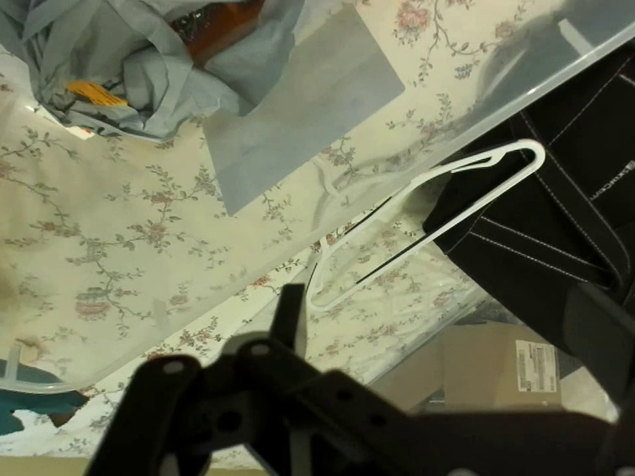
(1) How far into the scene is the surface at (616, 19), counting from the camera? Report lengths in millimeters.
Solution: 256
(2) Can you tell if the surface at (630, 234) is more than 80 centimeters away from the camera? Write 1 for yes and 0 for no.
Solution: 0
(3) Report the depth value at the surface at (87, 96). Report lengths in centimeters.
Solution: 36.2
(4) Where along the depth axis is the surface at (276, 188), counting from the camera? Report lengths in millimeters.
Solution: 623
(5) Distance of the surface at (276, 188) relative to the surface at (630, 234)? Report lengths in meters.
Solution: 0.467
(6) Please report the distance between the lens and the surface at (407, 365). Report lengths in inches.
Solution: 42.4
